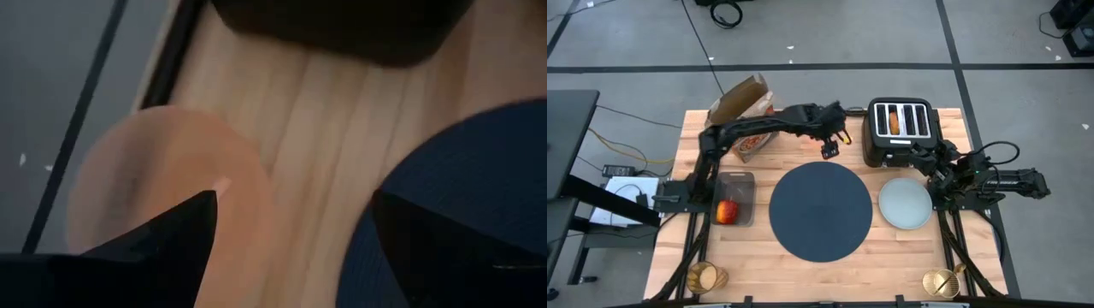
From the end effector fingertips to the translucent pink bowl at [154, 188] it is 21.1 cm.
